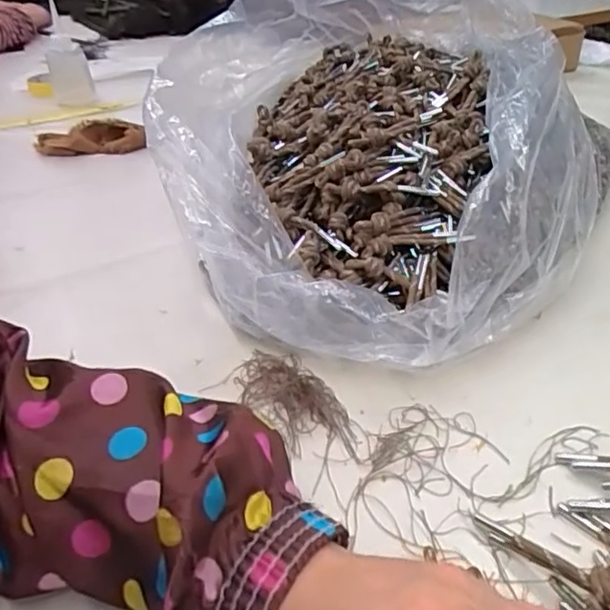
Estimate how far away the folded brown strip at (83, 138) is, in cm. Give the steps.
Opposite edges: (36, 139), (145, 135)
True size: about 15.3 cm
Size in pixels = sqrt((145 - 36)^2 + (139 - 135)^2) = 109 px
Focal length: about 570 px
Distance from the camera = focal length * true size / size in pixels = 570 * 15.3 / 109 = 80.0 cm
